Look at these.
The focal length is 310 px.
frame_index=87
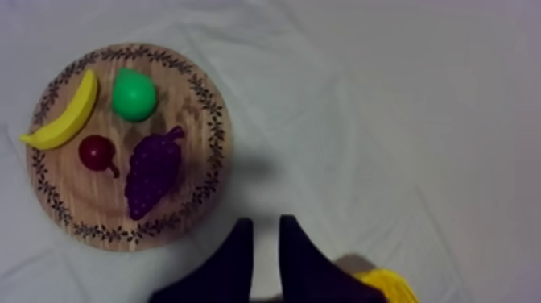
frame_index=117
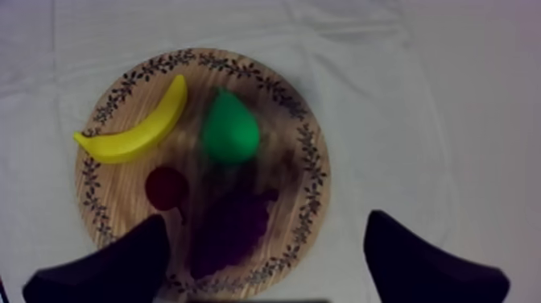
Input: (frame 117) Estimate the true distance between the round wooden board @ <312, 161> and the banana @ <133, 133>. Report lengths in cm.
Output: Approximately 21.0 cm
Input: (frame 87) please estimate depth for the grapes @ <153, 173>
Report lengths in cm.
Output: Approximately 35.3 cm
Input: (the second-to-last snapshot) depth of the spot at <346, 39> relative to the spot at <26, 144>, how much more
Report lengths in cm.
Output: Approximately 15.3 cm
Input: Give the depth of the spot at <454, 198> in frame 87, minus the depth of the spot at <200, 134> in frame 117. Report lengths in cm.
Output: 9.8 cm
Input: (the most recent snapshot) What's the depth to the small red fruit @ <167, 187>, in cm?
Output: Approximately 30.6 cm
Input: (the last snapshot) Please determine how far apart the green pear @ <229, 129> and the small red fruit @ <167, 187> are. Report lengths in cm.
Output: Approximately 8.8 cm
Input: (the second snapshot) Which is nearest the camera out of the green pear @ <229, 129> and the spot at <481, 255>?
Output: The green pear @ <229, 129>
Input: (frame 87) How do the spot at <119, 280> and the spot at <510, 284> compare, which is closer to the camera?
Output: The spot at <119, 280>
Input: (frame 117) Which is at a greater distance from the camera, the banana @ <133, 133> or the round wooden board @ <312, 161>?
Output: The round wooden board
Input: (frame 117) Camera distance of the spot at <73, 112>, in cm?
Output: Approximately 31.9 cm
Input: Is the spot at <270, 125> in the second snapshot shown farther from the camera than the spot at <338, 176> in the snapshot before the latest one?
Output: No
